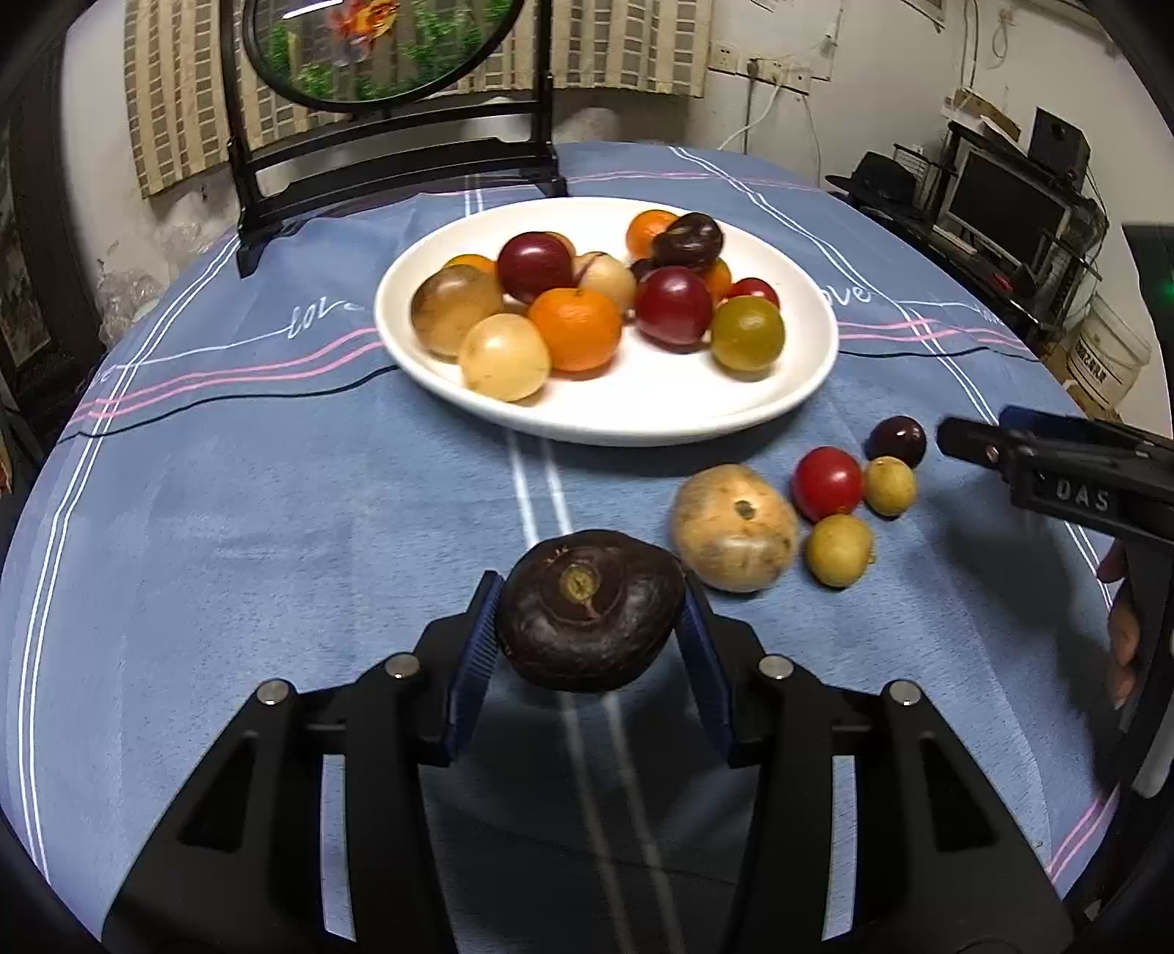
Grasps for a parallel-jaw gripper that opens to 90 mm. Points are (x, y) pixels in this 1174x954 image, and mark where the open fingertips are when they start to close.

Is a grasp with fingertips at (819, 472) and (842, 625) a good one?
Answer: No

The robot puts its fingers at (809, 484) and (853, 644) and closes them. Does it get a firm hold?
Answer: No

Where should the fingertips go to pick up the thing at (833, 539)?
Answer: [[748, 559], [900, 554]]

